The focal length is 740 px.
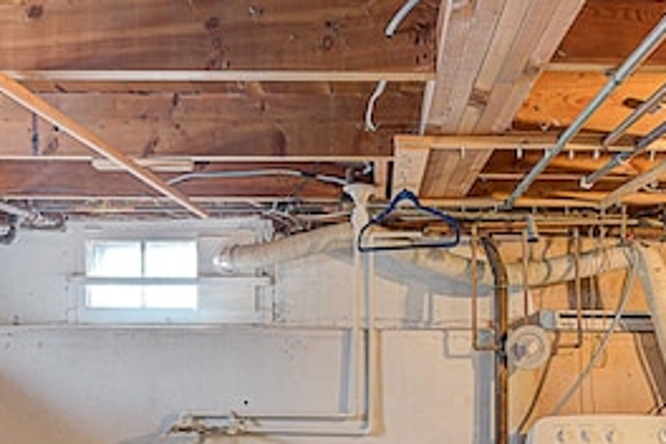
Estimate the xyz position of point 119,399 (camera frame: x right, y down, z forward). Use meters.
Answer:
(-0.86, 0.74, 3.07)

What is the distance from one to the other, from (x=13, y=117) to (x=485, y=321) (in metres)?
1.83

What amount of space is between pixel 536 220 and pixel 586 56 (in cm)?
147

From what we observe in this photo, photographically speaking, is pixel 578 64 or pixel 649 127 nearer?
pixel 578 64

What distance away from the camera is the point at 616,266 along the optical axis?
2868 millimetres

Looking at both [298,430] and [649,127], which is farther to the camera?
[298,430]

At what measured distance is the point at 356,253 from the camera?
2941 mm

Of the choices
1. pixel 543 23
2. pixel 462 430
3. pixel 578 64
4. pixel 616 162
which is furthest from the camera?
pixel 462 430

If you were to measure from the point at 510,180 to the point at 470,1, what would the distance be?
1.58 m

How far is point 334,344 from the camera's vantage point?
3021 mm

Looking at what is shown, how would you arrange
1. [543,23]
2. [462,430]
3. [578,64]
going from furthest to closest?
[462,430], [578,64], [543,23]

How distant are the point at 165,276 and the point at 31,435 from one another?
85cm

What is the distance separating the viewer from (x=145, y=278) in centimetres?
335

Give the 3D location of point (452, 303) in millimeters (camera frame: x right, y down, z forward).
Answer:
(511, 350, 3054)

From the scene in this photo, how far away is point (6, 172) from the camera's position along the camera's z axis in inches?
111

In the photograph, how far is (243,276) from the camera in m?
3.26

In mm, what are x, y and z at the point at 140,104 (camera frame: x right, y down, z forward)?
(-520, -309, 2189)

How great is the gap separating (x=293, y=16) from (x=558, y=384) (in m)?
1.96

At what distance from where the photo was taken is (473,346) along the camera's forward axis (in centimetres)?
295

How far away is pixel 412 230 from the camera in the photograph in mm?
3065

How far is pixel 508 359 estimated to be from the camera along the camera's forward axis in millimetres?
2869

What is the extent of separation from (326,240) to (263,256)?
0.28 meters

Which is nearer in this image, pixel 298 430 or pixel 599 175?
pixel 599 175
